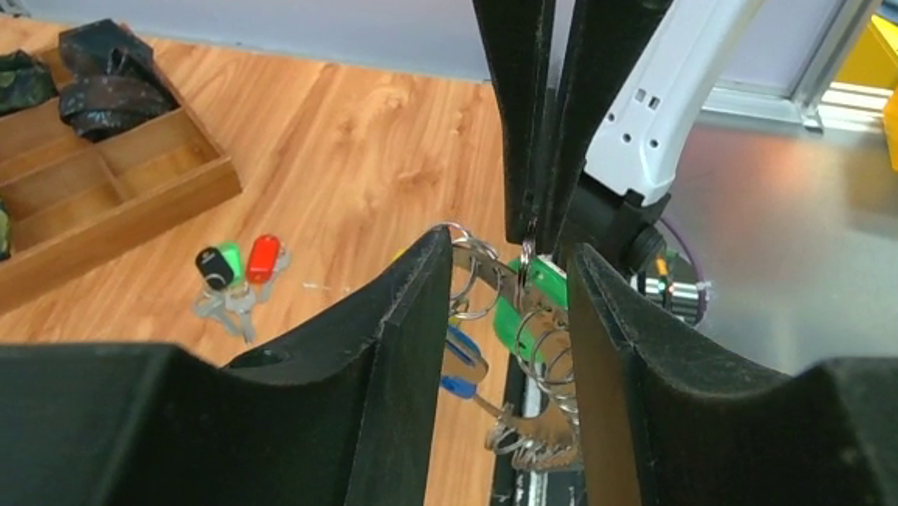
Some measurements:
The red key at x=265, y=253 lies ahead of the gripper tips, along the gripper axis, by 8.0 in.
Centering the tool tip on the red key at x=265, y=253 calls for a sideways translation of 8.5 in to the left.
